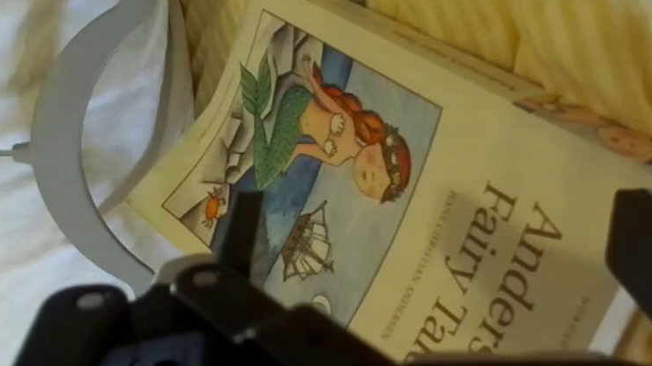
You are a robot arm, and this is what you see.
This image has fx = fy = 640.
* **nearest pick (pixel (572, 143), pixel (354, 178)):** pixel (572, 143)
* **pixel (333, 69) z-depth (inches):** 9.5
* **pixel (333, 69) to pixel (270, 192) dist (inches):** 2.4
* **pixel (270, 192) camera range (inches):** 10.6
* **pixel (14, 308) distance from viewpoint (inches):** 12.5
